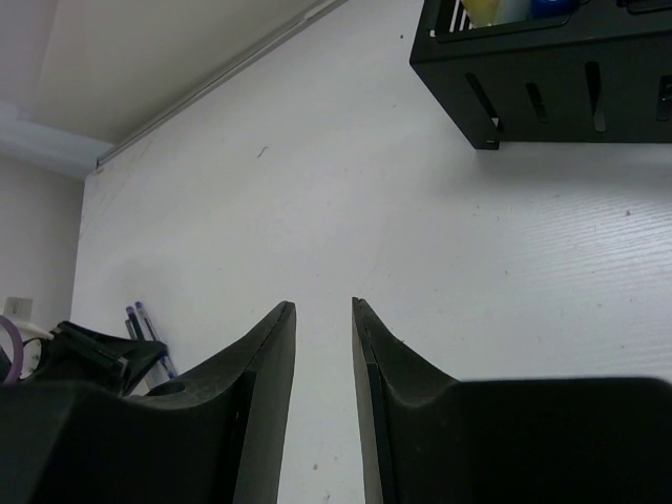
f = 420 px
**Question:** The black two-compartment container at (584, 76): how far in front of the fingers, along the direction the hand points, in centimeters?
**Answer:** 12.4

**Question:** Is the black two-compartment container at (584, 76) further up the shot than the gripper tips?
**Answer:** yes

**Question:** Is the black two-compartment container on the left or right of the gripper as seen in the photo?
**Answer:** right

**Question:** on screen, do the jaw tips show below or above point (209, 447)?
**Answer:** above

